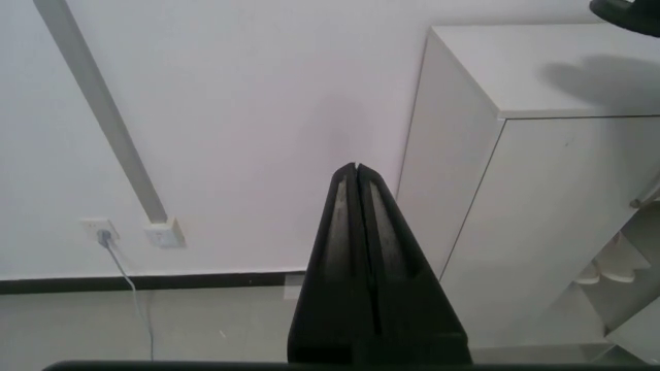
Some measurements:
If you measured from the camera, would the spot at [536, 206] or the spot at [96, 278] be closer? spot at [536, 206]
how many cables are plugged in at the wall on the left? just one
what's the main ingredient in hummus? chickpeas
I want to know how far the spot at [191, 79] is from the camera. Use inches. 17.3
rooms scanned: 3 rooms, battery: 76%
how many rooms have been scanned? 3 rooms
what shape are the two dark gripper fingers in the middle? they're long and taper to a narrow tip.
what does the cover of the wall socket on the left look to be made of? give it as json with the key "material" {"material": "plastic"}
